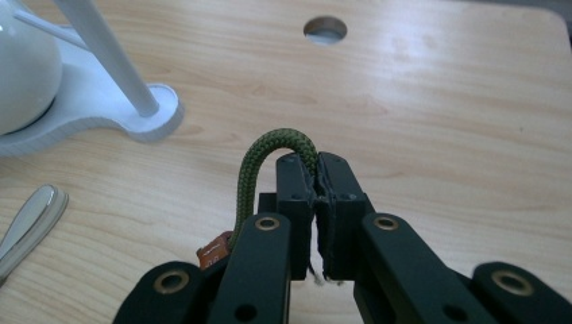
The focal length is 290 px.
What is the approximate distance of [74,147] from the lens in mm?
274

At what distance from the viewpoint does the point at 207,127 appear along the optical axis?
276 mm

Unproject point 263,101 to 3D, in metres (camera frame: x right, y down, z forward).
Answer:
(-0.020, -0.059, 0.286)

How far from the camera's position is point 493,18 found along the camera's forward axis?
32.5 cm

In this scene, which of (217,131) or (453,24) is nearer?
(217,131)

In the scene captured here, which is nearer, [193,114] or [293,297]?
[293,297]

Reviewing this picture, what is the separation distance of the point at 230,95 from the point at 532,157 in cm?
27.3

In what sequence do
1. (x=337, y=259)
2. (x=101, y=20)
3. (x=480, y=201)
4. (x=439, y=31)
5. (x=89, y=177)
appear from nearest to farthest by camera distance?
(x=337, y=259) < (x=101, y=20) < (x=480, y=201) < (x=89, y=177) < (x=439, y=31)

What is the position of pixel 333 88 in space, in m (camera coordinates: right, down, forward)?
(0.049, -0.073, 0.289)

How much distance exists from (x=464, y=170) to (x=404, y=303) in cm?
22.5

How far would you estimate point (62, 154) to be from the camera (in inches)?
10.66

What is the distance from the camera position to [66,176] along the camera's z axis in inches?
10.22

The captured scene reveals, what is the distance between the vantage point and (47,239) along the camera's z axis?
0.762 feet

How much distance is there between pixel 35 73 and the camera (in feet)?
0.776

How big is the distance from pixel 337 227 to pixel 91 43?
0.218 metres

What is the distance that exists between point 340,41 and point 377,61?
4.8 cm

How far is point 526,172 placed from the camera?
235mm
